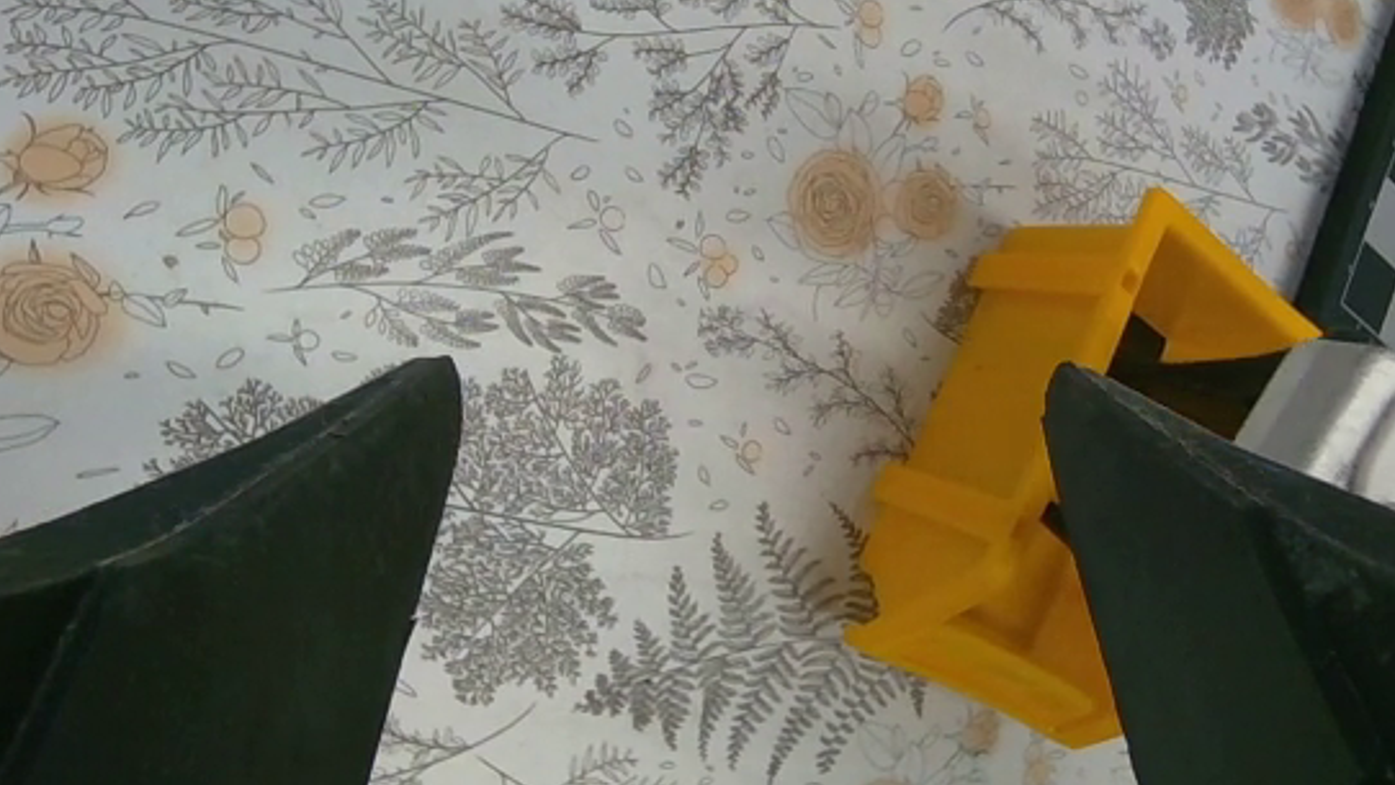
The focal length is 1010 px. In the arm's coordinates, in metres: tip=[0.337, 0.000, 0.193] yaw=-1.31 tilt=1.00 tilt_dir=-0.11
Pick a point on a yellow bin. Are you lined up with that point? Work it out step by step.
Yellow bin: at (951, 613)
Where the gripper would land if it went straight down: (465, 333)
Error right in the picture: about 0.142 m
Error up in the picture: about -0.090 m
Picture right, in the arm's axes = (cos(yaw), sin(yaw)) = (cos(-1.31), sin(-1.31)) = (0.258, -0.966)
Picture up, in the arm's axes = (-sin(yaw), cos(yaw)) = (0.966, 0.258)
Move = error right * picture right + error up * picture up = 0.142 * (0.258, -0.966) + (-0.090) * (0.966, 0.258) = (-0.050, -0.160) m
New position = tip + move = (0.337, 0.000) + (-0.050, -0.160) = (0.287, -0.160) m
Distance to move = sqrt((-0.050)^2 + (-0.160)^2) = 0.168 m
Lined up (within 0.02 m)? 0.168 >= 0.02, so no
